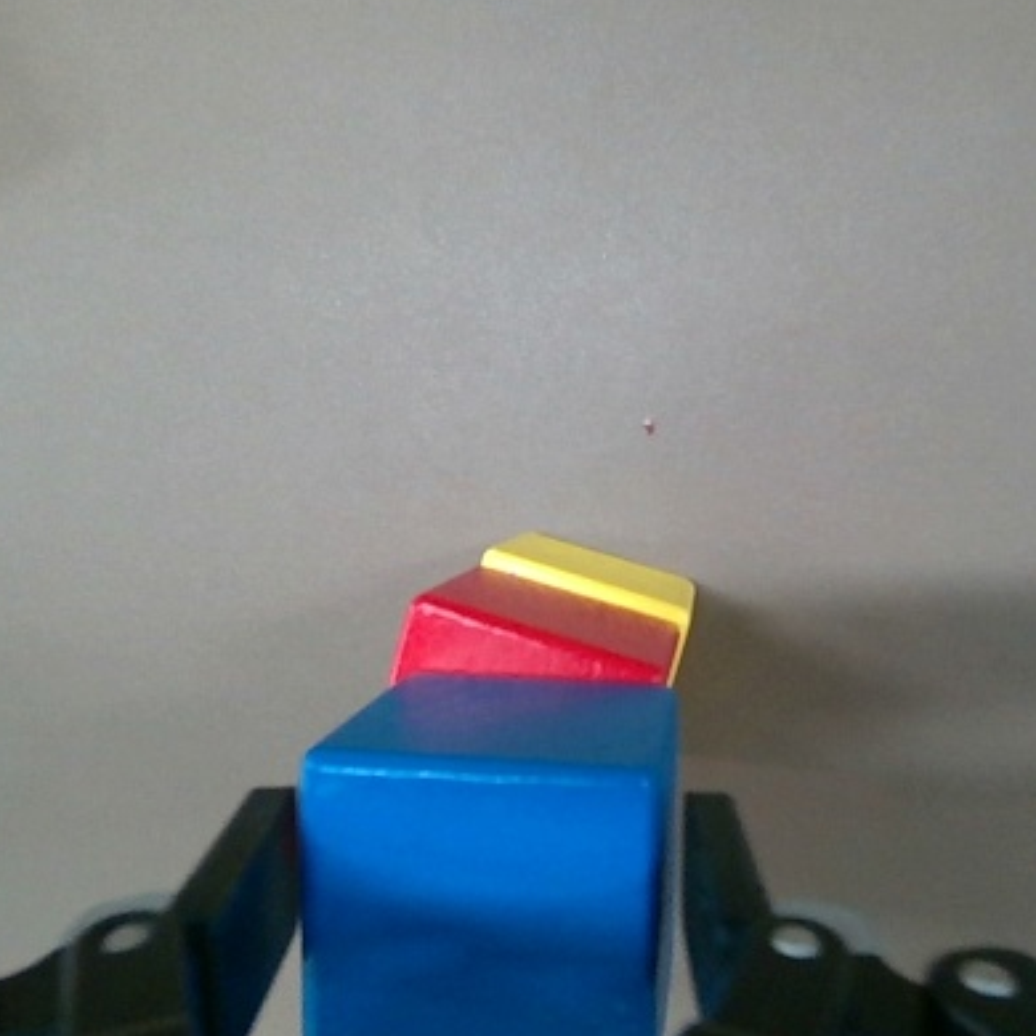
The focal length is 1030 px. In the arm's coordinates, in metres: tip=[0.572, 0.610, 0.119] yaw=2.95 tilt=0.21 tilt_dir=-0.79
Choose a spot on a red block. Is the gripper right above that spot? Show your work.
Red block: pixel (521, 633)
Spot straight below the gripper: (499, 845)
Gap right in the picture ≈ -0.002 m
Gap up in the picture ≈ 0.030 m
Picture right, in the arm's axes = (cos(yaw), sin(yaw)) = (cos(2.95), sin(2.95)) = (-0.982, 0.190)
Picture up, in the arm's axes = (-sin(yaw), cos(yaw)) = (-0.190, -0.982)
Move = gap right · picture right + gap up · picture up = -0.002 · (-0.982, 0.190) + 0.030 · (-0.190, -0.982) = (-0.004, -0.030) m
Target = tip + move = (0.572, 0.610) + (-0.004, -0.030) = (0.568, 0.580) m
Distance to move = √((-0.004)² + (-0.030)²) = 0.030 m
Lined up (within 0.02 m)? 0.030 ≥ 0.02, so no
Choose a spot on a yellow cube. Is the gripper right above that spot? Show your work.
Yellow cube: pixel (588, 577)
Spot straight below the gripper: (499, 845)
Gap right in the picture ≈ 0.002 m
Gap up in the picture ≈ 0.035 m
Picture right, in the arm's axes = (cos(yaw), sin(yaw)) = (cos(2.95), sin(2.95)) = (-0.982, 0.190)
Picture up, in the arm's axes = (-sin(yaw), cos(yaw)) = (-0.190, -0.982)
Move = gap right · picture right + gap up · picture up = 0.002 · (-0.982, 0.190) + 0.035 · (-0.190, -0.982) = (-0.009, -0.034) m
Target = tip + move = (0.572, 0.610) + (-0.009, -0.034) = (0.563, 0.576) m
Distance to move = √((-0.009)² + (-0.034)²) = 0.035 m
Lined up (within 0.02 m)? 0.035 ≥ 0.02, so no
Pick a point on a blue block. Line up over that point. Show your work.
Blue block: pixel (487, 893)
Spot straight below the gripper: (499, 845)
Gap right in the picture ≈ 0.005 m
Gap up in the picture ≈ 0.004 m
Picture right, in the arm's axes = (cos(yaw), sin(yaw)) = (cos(2.95), sin(2.95)) = (-0.982, 0.190)
Picture up, in the arm's axes = (-sin(yaw), cos(yaw)) = (-0.190, -0.982)
Move = gap right · picture right + gap up · picture up = 0.005 · (-0.982, 0.190) + 0.004 · (-0.190, -0.982) = (-0.006, -0.003) m
Target = tip + move = (0.572, 0.610) + (-0.006, -0.003) = (0.566, 0.607) m
Distance to move = √((-0.006)² + (-0.003)²) = 0.007 m
Lined up to begin with (within 0.02 m)? 0.007 < 0.02, so yes
